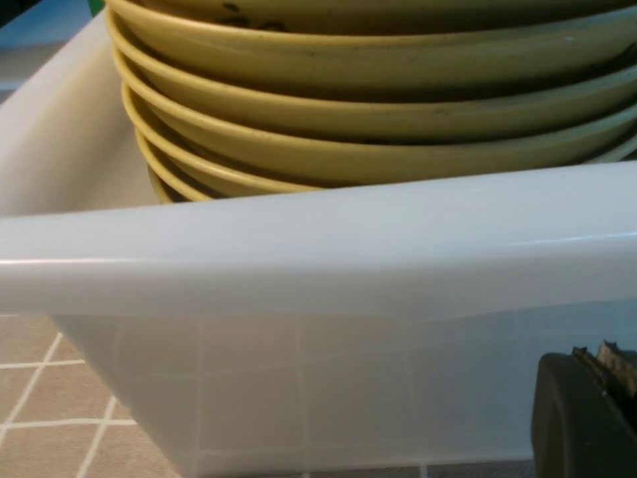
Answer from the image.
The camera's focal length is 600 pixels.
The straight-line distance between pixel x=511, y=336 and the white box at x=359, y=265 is 77 mm.
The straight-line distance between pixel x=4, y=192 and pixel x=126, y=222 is 68 mm.
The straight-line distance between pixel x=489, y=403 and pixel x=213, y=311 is 113 mm.
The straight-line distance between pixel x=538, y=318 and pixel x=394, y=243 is 69 mm.
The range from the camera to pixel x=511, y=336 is 175 mm.
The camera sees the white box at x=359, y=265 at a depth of 122 mm.
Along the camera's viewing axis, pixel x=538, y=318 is 169 mm out.
